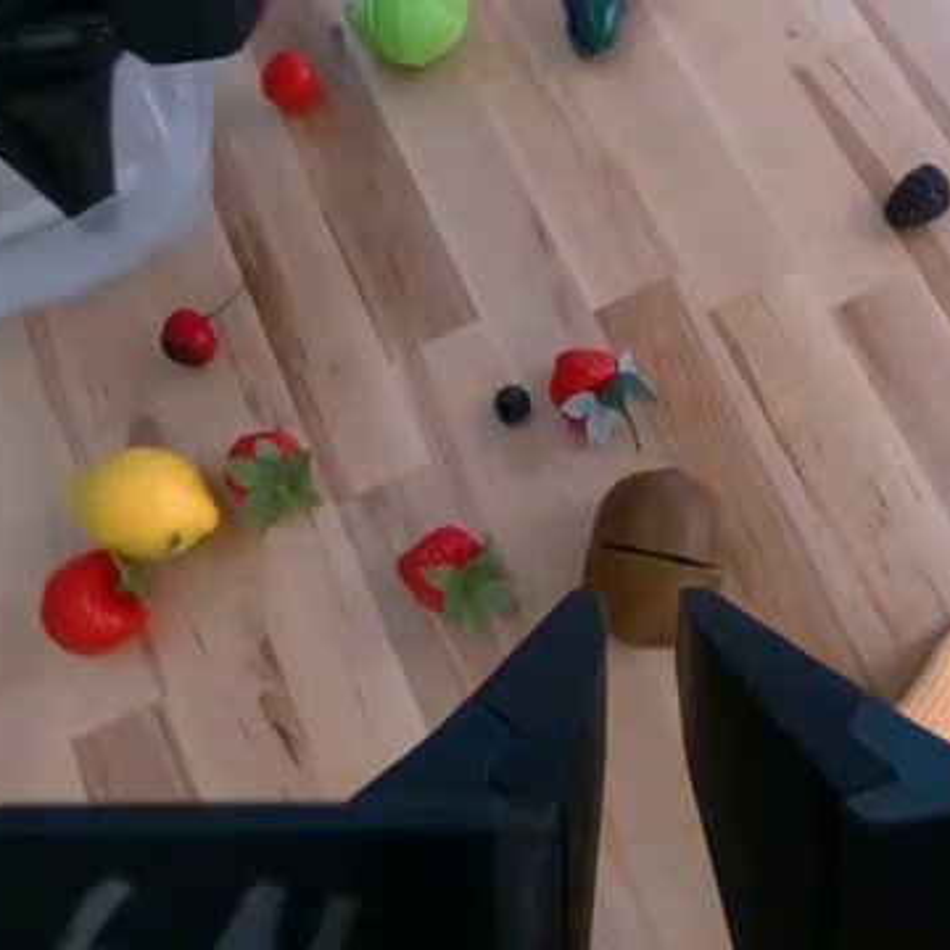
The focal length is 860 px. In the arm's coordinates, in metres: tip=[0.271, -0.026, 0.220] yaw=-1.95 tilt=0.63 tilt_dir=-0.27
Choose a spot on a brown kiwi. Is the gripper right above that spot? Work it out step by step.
Brown kiwi: pixel (653, 550)
Spot straight below the gripper: (640, 686)
Gap right in the image ≈ 0.006 m
Gap up in the image ≈ 0.044 m
Image right, in the arm's axes = (cos(yaw), sin(yaw)) = (cos(-1.95), sin(-1.95)) = (-0.370, -0.929)
Image up, in the arm's axes = (-sin(yaw), cos(yaw)) = (0.929, -0.370)
Move = gap right · image right + gap up · image up = 0.006 · (-0.370, -0.929) + 0.044 · (0.929, -0.370) = (0.039, -0.022) m
Target = tip + move = (0.271, -0.026) + (0.039, -0.022) = (0.310, -0.048) m
Distance to move = √(0.039² + (-0.022)²) = 0.045 m
Lined up (within 0.02 m)? 0.045 ≥ 0.02, so no
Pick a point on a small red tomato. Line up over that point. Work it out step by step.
Small red tomato: pixel (291, 80)
Spot straight below the gripper: (640, 686)
Gap right in the image ≈ -0.151 m
Gap up in the image ≈ 0.265 m
Image right, in the arm's axes = (cos(yaw), sin(yaw)) = (cos(-1.95), sin(-1.95)) = (-0.370, -0.929)
Image up, in the arm's axes = (-sin(yaw), cos(yaw)) = (0.929, -0.370)
Move = gap right · image right + gap up · image up = -0.151 · (-0.370, -0.929) + 0.265 · (0.929, -0.370) = (0.302, 0.042) m
Target = tip + move = (0.271, -0.026) + (0.302, 0.042) = (0.573, 0.016) m
Distance to move = √(0.302² + 0.042²) = 0.305 m
Lined up before the move (within 0.02 m)? 0.305 ≥ 0.02, so no
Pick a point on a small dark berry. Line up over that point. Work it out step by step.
Small dark berry: pixel (513, 405)
Spot straight below the gripper: (640, 686)
Gap right in the image ≈ -0.049 m
Gap up in the image ≈ 0.111 m
Image right, in the arm's axes = (cos(yaw), sin(yaw)) = (cos(-1.95), sin(-1.95)) = (-0.370, -0.929)
Image up, in the arm's axes = (-sin(yaw), cos(yaw)) = (0.929, -0.370)
Move = gap right · image right + gap up · image up = -0.049 · (-0.370, -0.929) + 0.111 · (0.929, -0.370) = (0.121, 0.004) m
Target = tip + move = (0.271, -0.026) + (0.121, 0.004) = (0.392, -0.022) m
Distance to move = √(0.121² + 0.004²) = 0.121 m
Lined up before the move (within 0.02 m)? 0.121 ≥ 0.02, so no
